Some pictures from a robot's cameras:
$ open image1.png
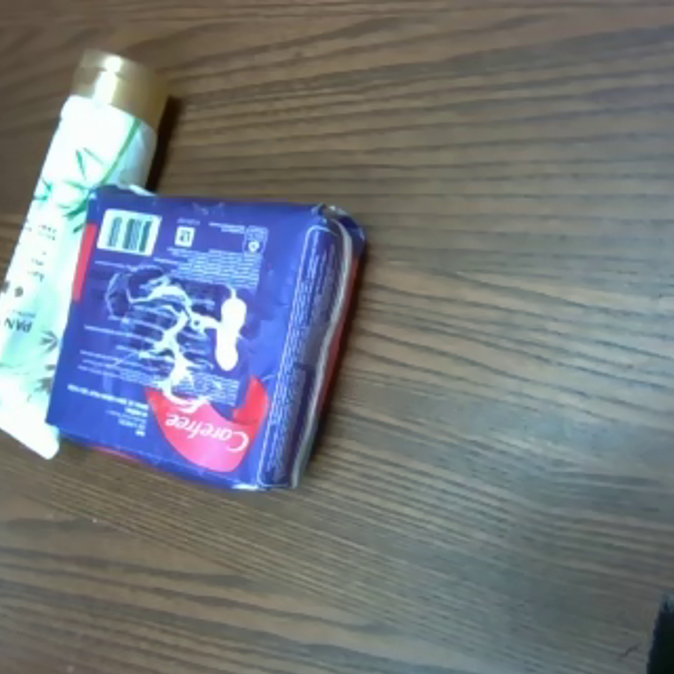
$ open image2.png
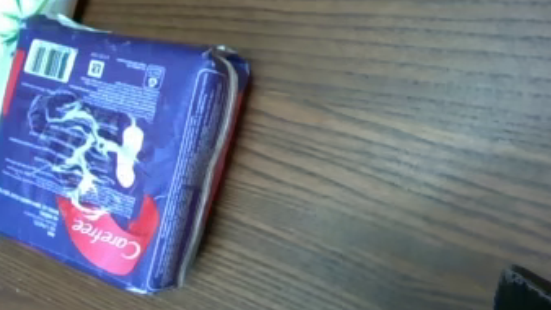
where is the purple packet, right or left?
Left
